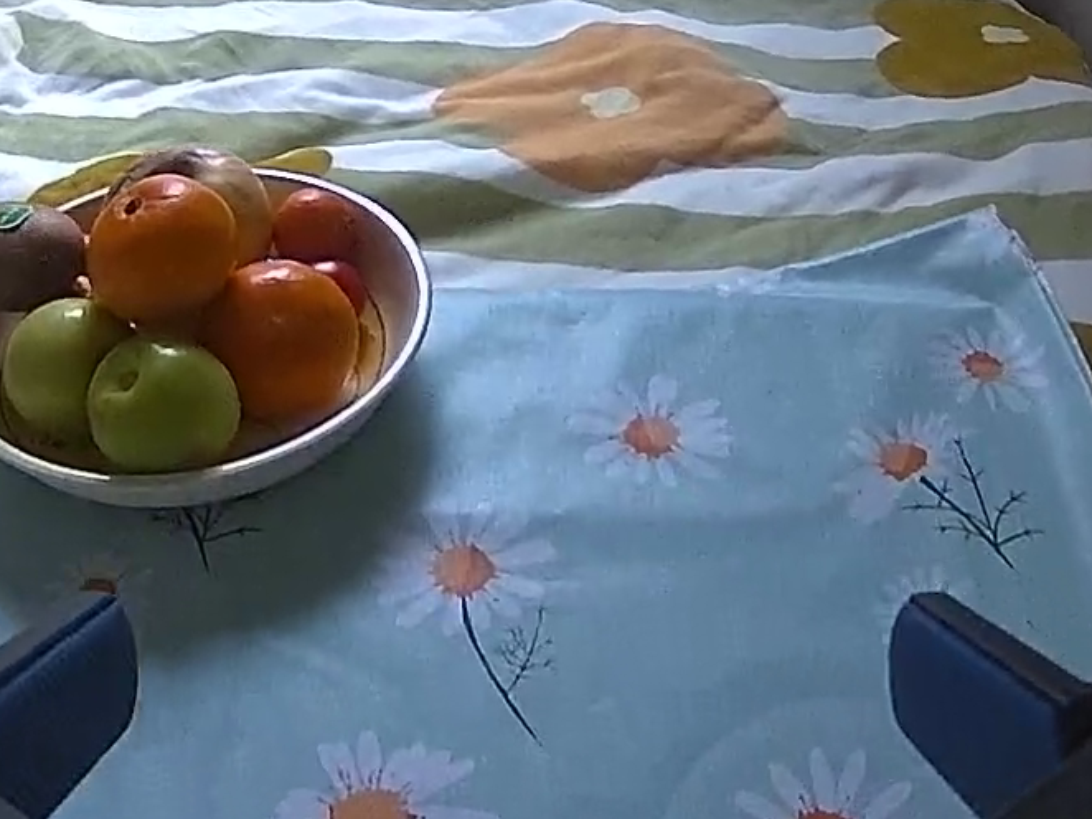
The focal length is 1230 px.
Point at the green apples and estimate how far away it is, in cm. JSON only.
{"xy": [162, 403], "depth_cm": 40.1}
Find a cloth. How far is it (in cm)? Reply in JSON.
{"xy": [736, 458], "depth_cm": 45.6}
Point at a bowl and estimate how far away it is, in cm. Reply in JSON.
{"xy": [398, 326], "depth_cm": 48.1}
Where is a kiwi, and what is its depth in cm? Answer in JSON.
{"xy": [18, 255], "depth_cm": 45.4}
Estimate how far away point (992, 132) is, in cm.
93.9
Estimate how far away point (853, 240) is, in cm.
85.8
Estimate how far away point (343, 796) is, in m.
0.347
